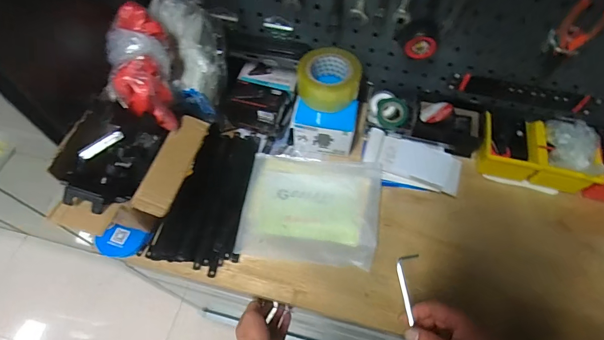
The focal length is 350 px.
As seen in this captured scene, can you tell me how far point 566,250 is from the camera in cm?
65.3

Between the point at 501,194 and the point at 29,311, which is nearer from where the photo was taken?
the point at 501,194

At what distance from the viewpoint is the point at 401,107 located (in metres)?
0.728

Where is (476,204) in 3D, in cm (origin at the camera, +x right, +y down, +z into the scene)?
(34.0, 6.8, 69.3)

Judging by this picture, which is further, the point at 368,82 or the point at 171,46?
the point at 368,82

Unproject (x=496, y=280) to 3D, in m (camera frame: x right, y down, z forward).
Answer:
(0.368, 0.209, 0.672)

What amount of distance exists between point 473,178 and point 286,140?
1.263 ft

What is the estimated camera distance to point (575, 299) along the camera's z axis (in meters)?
0.617

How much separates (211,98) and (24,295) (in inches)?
57.55

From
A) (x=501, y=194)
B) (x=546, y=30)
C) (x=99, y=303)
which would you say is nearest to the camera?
(x=546, y=30)

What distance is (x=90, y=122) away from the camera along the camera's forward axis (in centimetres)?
56.2

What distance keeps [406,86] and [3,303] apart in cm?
179.7

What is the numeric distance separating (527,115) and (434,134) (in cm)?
18.2

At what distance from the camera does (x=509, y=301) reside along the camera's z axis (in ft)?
2.153

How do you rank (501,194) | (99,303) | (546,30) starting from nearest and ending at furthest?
(546,30) → (501,194) → (99,303)

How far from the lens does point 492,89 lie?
0.685 meters

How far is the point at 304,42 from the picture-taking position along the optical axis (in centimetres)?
70.3

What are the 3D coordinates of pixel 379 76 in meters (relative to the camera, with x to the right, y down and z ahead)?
(0.161, -0.193, 0.735)

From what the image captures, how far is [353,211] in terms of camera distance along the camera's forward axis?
0.671m

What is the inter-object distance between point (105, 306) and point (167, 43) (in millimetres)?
1284

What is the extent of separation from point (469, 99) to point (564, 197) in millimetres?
254

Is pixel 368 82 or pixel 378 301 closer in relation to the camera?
pixel 378 301

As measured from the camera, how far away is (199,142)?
61.7 cm
